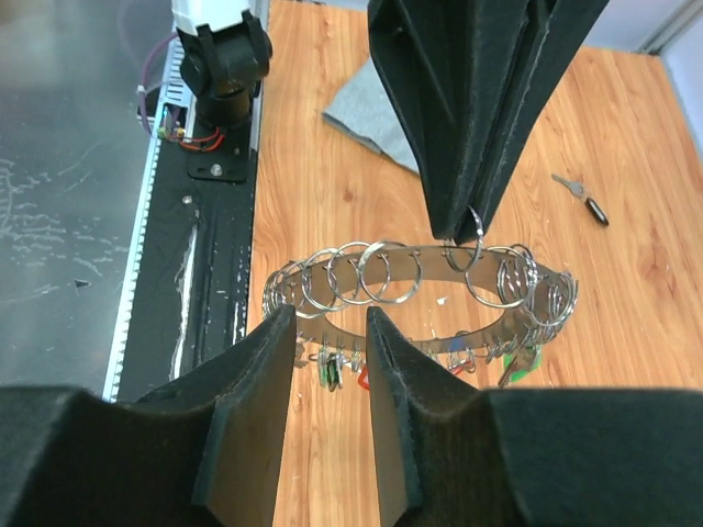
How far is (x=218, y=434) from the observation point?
61 millimetres

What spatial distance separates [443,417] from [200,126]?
1.838 feet

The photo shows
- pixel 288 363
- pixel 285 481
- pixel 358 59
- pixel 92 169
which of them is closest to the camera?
pixel 288 363

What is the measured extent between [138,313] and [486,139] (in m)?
0.420

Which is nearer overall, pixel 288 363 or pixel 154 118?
pixel 288 363

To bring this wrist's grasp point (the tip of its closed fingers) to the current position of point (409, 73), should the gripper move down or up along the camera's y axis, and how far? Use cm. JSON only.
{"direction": "up", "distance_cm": 8.5}

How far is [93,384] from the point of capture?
0.410m

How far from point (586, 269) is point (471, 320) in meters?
0.191

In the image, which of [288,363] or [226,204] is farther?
[226,204]

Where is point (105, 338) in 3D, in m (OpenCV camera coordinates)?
(-0.244, 0.079, 0.427)

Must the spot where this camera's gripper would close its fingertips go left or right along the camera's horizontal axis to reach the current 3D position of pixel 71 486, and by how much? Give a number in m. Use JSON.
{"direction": "left", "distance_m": 0.016}

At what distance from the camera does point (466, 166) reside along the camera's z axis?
4.98 inches

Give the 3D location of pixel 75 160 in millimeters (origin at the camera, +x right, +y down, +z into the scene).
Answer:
(-318, -116, 493)

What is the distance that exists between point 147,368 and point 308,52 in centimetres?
48.3

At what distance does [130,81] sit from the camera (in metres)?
0.549

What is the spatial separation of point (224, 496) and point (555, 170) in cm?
66.9

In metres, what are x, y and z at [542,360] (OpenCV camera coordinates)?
(0.231, 0.119, 0.507)

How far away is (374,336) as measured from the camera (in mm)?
114

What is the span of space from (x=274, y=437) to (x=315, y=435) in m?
0.351

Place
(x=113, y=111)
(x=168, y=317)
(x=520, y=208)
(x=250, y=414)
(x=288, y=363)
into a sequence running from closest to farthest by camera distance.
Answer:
1. (x=250, y=414)
2. (x=288, y=363)
3. (x=168, y=317)
4. (x=113, y=111)
5. (x=520, y=208)

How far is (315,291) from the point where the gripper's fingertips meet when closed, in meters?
0.022

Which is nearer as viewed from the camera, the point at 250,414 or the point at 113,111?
the point at 250,414

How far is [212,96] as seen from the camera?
45.9 centimetres

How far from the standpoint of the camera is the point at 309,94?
595 mm

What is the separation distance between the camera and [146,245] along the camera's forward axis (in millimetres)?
470

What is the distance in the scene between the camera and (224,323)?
456 millimetres

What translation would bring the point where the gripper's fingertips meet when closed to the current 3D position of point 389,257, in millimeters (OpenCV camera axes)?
(21, -21, 1)
